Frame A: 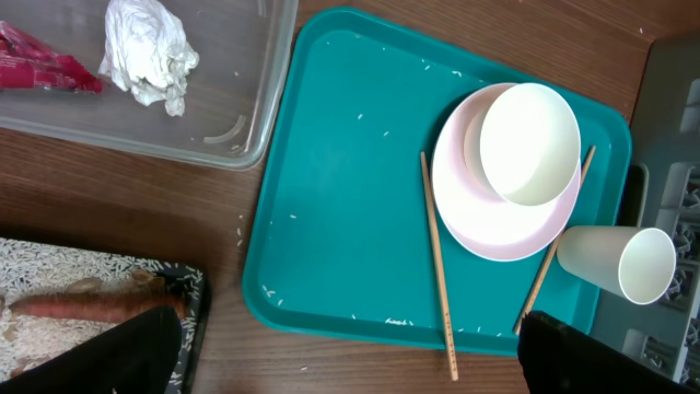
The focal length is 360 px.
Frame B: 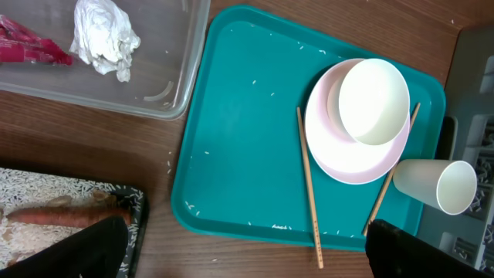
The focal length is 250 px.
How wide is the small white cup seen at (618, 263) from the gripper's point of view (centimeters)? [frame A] 6.8
